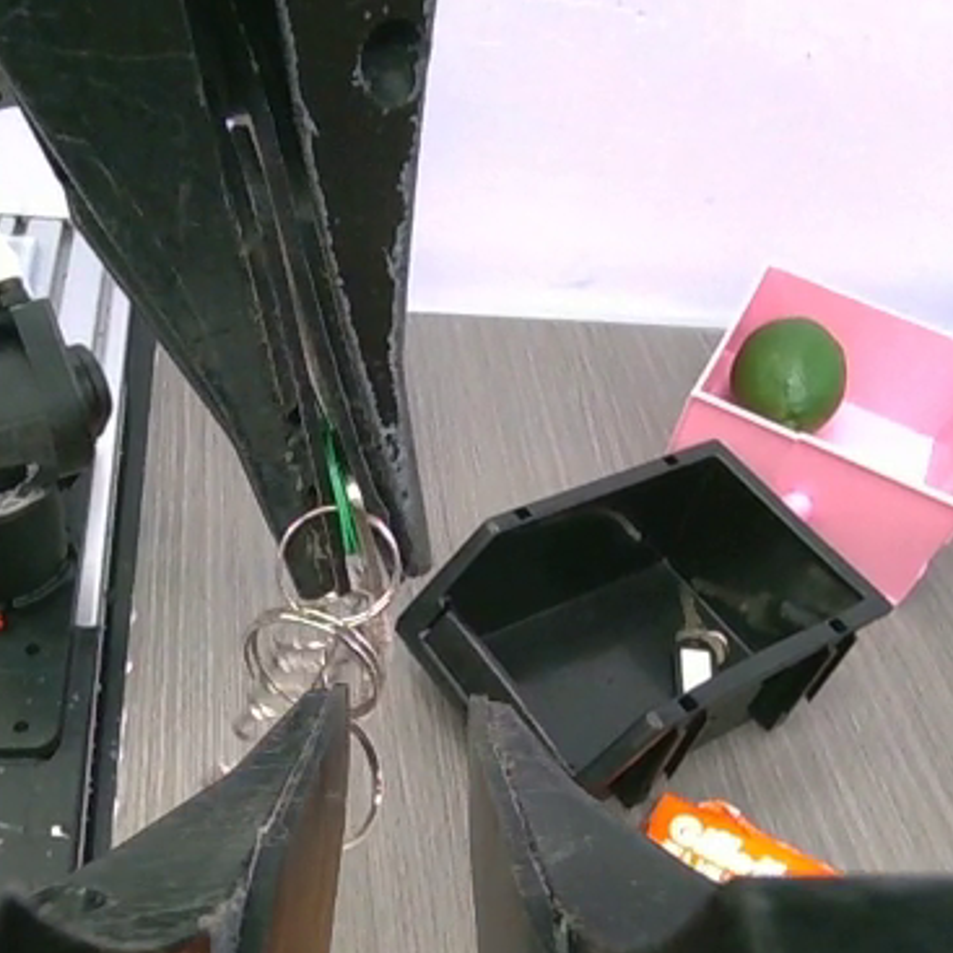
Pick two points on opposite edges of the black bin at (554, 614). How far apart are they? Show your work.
True span ≈ 14.1 cm
Edge pixels: (523, 509), (745, 720)
Span in the image = √((745 − 523)² + (720 − 509)²) = 306 px
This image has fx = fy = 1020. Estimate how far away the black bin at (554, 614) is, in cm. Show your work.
Depth = focal length × true span ÷ span in the image = 1020 × 14.1 ÷ 306 = 47.0 cm
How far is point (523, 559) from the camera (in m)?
0.463
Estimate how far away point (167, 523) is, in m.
0.516
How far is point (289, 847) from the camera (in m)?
0.093
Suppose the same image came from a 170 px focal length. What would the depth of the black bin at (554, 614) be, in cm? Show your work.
Depth = focal length × true span ÷ span in the image = 170 × 14.1 ÷ 306 = 7.8 cm
